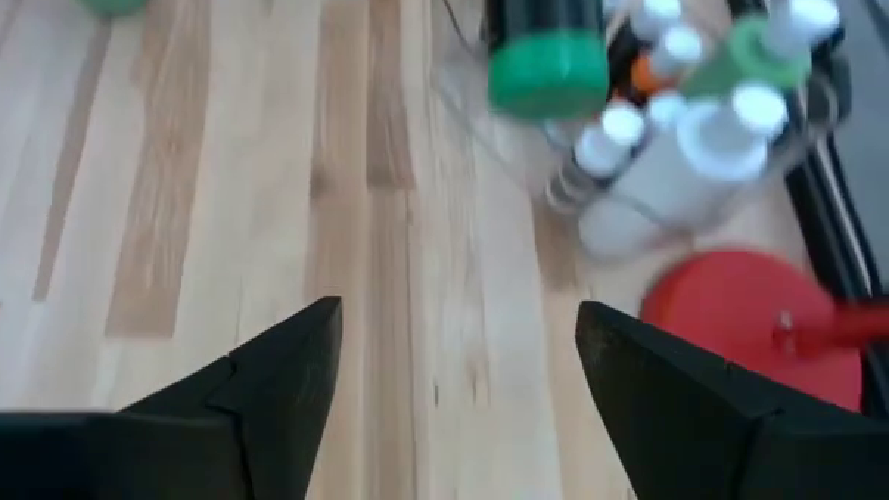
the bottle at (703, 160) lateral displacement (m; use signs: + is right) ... +0.13
